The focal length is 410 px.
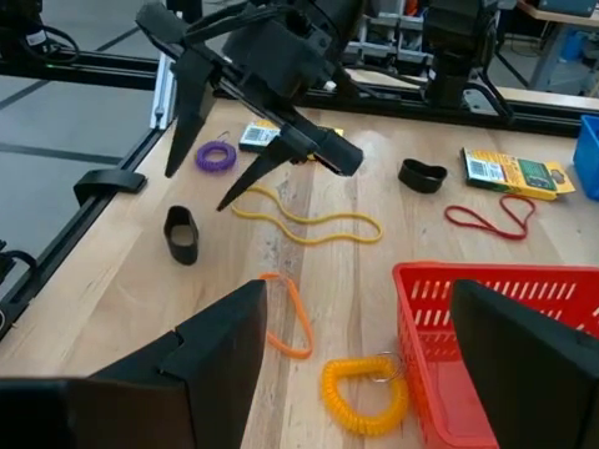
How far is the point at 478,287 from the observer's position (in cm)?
9.5

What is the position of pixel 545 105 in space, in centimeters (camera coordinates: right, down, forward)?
(38.4, -18.6, 60.5)

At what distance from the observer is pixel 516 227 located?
0.390 m

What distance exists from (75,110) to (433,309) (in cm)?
258.5

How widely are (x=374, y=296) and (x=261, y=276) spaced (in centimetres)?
9.0

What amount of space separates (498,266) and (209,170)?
0.975 feet

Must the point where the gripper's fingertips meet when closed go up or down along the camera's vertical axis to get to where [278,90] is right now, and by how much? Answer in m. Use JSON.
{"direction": "up", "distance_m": 0.099}

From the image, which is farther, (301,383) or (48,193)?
(48,193)

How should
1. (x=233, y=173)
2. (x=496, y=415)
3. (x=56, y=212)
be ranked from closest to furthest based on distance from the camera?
(x=496, y=415) < (x=233, y=173) < (x=56, y=212)

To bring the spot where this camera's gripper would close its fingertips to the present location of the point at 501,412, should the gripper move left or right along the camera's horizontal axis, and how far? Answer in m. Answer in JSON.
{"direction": "right", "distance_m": 0.025}

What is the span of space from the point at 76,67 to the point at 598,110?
0.789m

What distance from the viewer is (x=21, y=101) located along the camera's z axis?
2384 mm

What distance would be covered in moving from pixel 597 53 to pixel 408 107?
3657 mm

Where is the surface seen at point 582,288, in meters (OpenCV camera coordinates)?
(0.197, 0.045, 0.269)

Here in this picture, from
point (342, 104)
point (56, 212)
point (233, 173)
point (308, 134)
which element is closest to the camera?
point (308, 134)

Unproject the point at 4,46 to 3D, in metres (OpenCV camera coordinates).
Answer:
(-0.403, -0.243, 0.567)

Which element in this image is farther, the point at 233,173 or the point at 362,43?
the point at 362,43

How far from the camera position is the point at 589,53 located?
3.174 meters

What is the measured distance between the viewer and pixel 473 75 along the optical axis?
0.543 meters

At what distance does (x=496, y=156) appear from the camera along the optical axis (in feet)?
1.567

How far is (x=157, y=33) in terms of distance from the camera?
270 mm

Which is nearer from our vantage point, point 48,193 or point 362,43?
point 48,193

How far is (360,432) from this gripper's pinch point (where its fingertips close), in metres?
0.159

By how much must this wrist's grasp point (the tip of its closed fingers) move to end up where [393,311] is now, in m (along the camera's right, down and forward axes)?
(0.056, 0.047, 0.193)

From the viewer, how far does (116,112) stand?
2.362 m

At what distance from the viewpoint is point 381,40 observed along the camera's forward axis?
6.616ft

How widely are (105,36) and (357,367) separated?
3497mm
